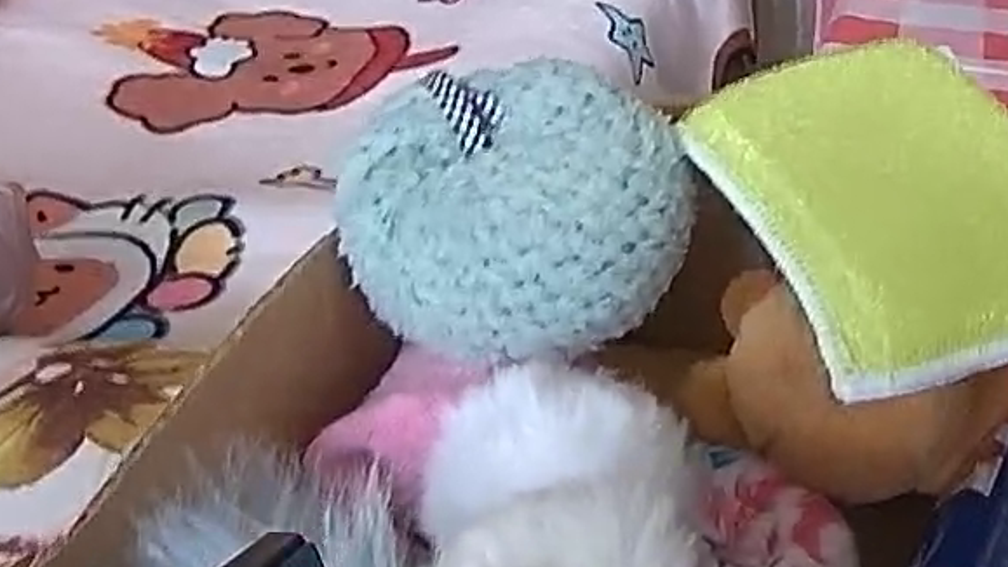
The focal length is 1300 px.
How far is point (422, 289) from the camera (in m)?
0.31
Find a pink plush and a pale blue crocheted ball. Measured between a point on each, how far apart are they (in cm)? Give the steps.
Pink plush: pixel (389, 420), depth ~ 30.8 cm
Pale blue crocheted ball: pixel (502, 211), depth ~ 30.7 cm
Offset in the image plane ~ 5.8 cm
Depth offset = 30.8 - 30.7 = 0.1 cm
Total distance = sqrt(offset in the image plane**2 + depth offset**2) = sqrt(5.8**2 + 0.1**2) = 5.8 cm
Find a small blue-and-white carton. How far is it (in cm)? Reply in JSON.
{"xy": [972, 550], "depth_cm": 30.7}
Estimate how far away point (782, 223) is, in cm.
29.6
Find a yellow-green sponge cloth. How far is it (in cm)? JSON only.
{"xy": [911, 220], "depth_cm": 29.4}
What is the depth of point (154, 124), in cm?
88.2
